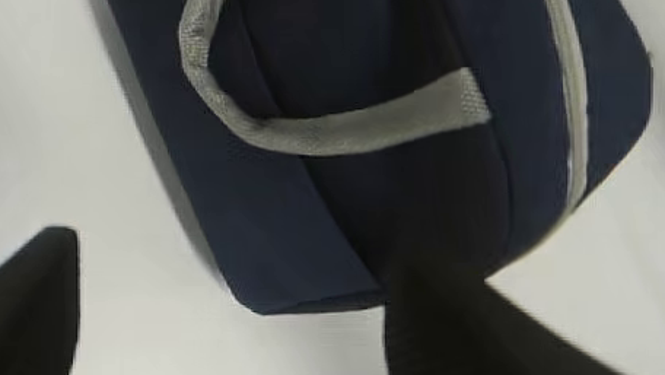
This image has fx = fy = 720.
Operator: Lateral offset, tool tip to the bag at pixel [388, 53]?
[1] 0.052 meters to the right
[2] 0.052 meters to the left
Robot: 1
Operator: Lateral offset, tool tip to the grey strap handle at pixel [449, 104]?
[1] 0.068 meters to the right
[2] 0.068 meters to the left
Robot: 1
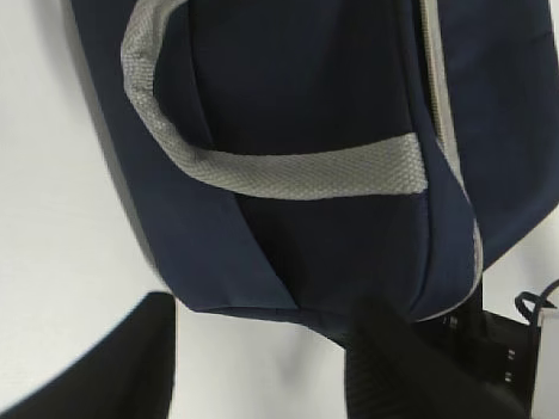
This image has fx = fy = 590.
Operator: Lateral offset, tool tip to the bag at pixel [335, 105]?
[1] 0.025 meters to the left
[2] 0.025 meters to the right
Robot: 2
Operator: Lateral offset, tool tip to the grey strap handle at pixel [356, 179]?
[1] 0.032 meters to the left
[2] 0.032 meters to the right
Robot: 2
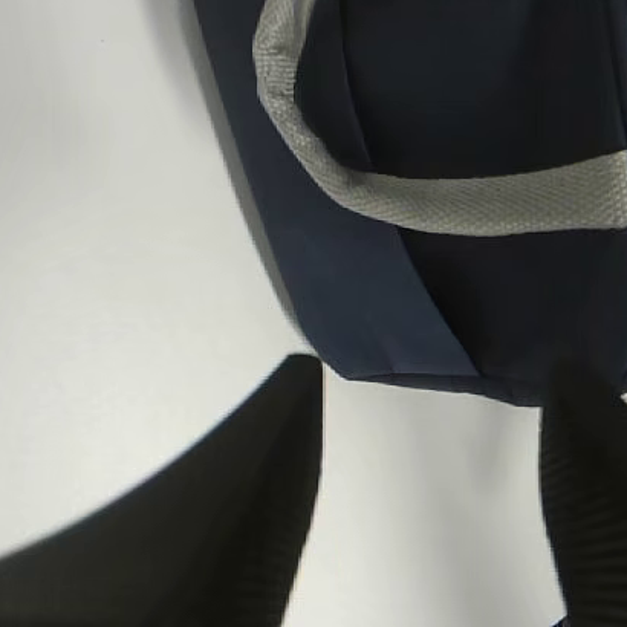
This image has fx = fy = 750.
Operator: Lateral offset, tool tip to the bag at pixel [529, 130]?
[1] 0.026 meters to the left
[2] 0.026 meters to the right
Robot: 2
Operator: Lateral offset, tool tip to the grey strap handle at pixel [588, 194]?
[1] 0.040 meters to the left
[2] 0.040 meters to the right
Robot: 2
